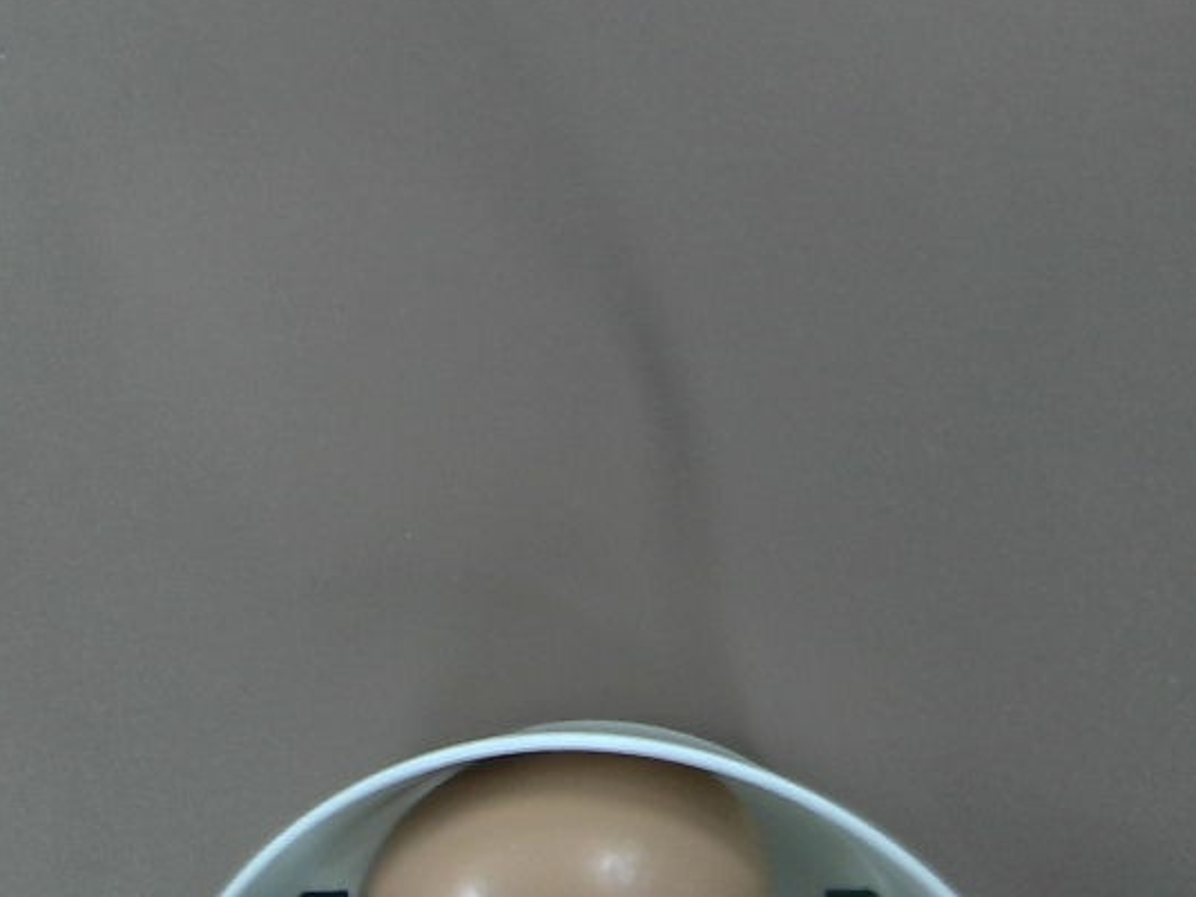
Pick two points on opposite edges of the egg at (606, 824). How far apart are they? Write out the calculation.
Physical size ~ 5.1 cm
Edge pixels: (398, 824), (753, 824)
Size in pixels = 753 - 398 = 355 px
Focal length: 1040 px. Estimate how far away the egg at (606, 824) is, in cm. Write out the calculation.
Distance from the camera = focal length * physical size / size in pixels = 1040 * 5.1 / 355 = 14.9 cm
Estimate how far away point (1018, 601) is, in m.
0.163
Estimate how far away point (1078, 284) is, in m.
0.163
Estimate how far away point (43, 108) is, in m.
0.186
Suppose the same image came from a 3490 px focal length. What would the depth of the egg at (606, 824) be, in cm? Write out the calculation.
Distance from the camera = focal length * physical size / size in pixels = 3490 * 5.1 / 355 = 50.1 cm
